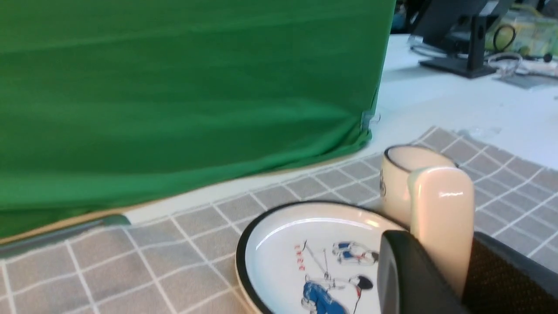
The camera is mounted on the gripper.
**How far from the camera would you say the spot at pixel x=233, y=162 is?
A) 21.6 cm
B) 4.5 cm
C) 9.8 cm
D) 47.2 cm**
D

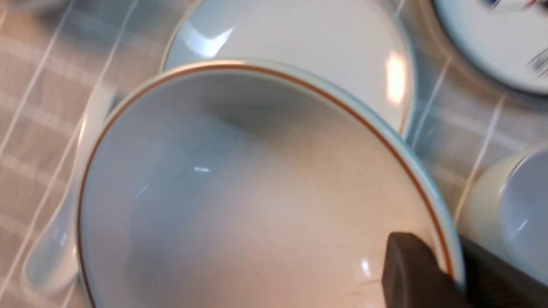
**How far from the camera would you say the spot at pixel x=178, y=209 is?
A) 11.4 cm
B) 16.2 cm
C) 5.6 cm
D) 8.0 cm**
B

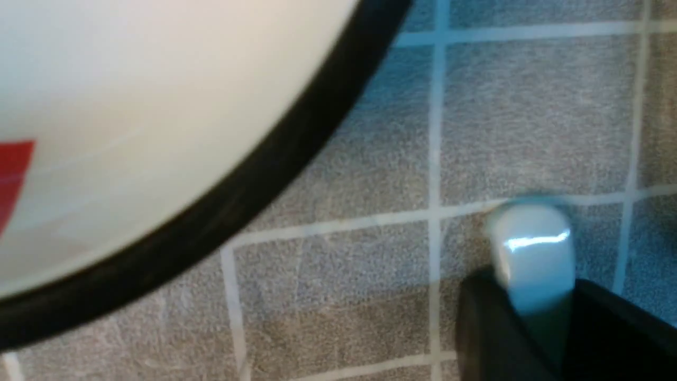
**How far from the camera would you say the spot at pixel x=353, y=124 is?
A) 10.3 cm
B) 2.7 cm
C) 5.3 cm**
A

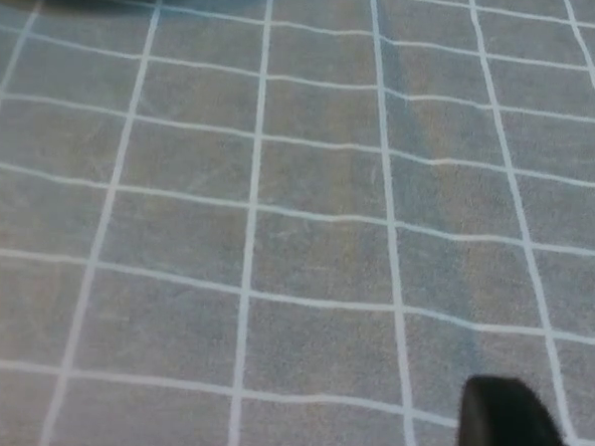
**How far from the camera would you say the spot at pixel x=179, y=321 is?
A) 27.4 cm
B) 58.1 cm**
A

